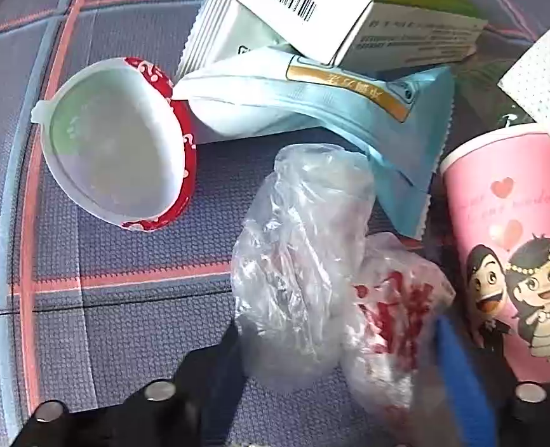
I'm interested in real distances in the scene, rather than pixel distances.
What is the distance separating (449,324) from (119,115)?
13.7cm

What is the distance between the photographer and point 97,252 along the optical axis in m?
0.136

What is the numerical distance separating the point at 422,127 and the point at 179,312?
0.106 metres

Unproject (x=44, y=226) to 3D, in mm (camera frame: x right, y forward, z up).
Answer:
(-93, 136, -1)

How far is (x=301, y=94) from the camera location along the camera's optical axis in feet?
0.371

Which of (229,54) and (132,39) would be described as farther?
(132,39)

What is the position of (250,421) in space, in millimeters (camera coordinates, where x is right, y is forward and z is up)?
(-10, 120, -66)

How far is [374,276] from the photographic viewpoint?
0.108m

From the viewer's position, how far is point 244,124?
0.133 m

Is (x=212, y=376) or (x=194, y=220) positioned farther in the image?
(x=194, y=220)

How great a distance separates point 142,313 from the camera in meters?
0.130

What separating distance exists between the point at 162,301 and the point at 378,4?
4.79 inches

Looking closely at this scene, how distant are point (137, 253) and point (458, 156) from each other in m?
0.124

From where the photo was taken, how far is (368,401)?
4.20 inches

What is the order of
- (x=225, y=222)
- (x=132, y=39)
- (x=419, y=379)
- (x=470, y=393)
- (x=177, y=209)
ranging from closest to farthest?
(x=470, y=393) < (x=419, y=379) < (x=177, y=209) < (x=225, y=222) < (x=132, y=39)

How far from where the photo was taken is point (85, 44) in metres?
0.174

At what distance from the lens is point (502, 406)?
0.066 meters

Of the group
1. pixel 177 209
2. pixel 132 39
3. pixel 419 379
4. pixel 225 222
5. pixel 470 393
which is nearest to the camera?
pixel 470 393

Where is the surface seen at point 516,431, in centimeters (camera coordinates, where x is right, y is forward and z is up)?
(4.7, 5.9, -4.3)

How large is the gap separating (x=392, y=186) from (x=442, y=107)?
3.9 centimetres

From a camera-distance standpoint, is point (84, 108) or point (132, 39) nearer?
point (84, 108)

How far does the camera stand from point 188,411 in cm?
7.6

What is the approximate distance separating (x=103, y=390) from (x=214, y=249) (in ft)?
0.216
